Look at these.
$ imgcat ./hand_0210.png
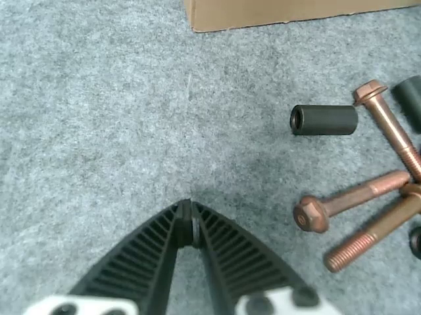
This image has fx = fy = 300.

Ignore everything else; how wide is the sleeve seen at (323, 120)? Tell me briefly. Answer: For the sleeve seen at (323, 120), the width is 0.7 inches.
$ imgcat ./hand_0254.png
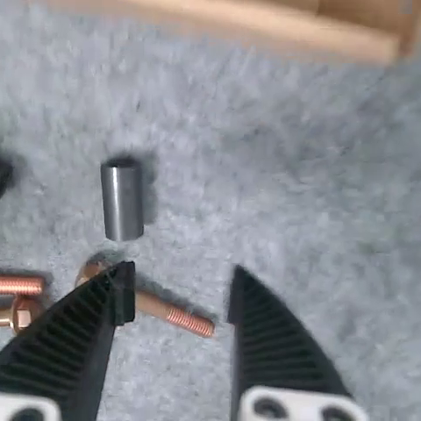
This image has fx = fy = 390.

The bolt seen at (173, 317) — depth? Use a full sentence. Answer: Judging by eye, the bolt seen at (173, 317) is 7.8 inches from the camera.
